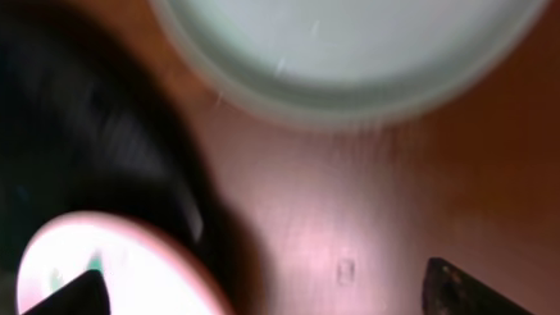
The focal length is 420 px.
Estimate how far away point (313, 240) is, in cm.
25.3
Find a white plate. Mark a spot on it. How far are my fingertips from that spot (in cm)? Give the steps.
Where the fingertips would meet: pixel (253, 299), depth ≈ 9.5 cm
White plate: pixel (344, 18), depth ≈ 20.9 cm
Forward = object depth - fingertip depth = 20.9 - 9.5 = 11.4 cm
Right of the fingertips ≈ 4.6 cm
Down from the fingertips ≈ -9.9 cm
Total distance = sqrt(forward^2 + right^2 + down^2) = sqrt(11.4^2 + 4.6^2 + (-9.9)^2) = 15.8 cm
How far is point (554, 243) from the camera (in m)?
0.218
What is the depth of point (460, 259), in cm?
23.3
